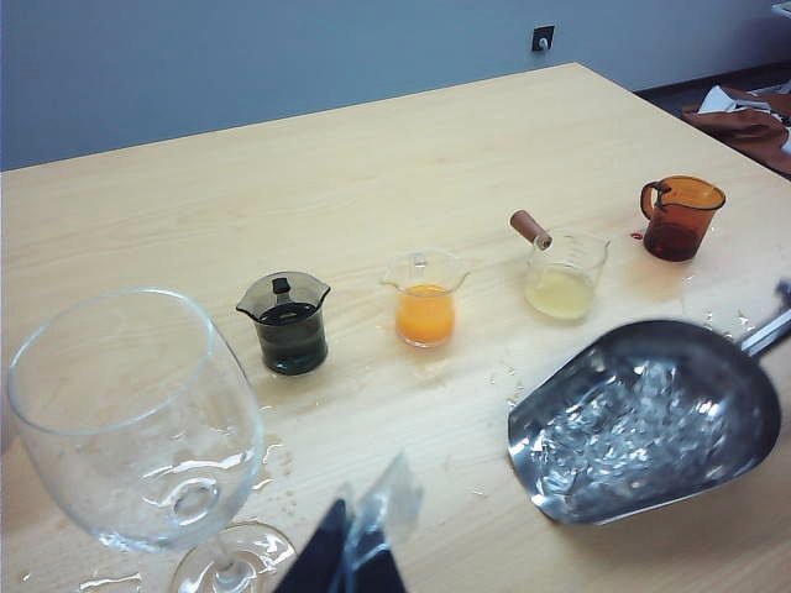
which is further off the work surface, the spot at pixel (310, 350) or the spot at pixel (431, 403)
the spot at pixel (310, 350)
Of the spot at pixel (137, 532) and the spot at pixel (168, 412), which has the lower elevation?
the spot at pixel (137, 532)
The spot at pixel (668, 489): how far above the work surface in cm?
2.7 centimetres
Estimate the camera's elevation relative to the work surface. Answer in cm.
33.9 centimetres
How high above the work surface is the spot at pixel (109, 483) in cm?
16.9 centimetres
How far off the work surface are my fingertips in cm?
24.7 centimetres
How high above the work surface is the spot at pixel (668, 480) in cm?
2.8 centimetres
